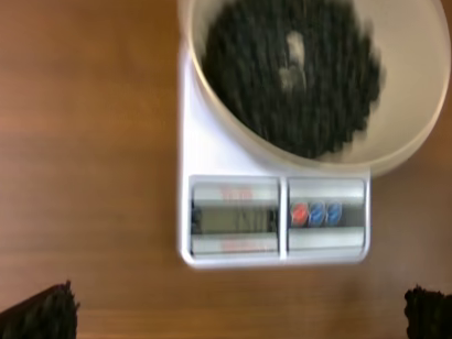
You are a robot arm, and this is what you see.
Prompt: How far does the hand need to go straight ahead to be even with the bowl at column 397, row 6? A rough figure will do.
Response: 20 cm

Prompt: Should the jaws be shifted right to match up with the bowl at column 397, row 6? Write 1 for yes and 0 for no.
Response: 1

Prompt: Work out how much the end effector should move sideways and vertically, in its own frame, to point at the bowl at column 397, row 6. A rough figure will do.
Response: 10 cm right and 7 cm up

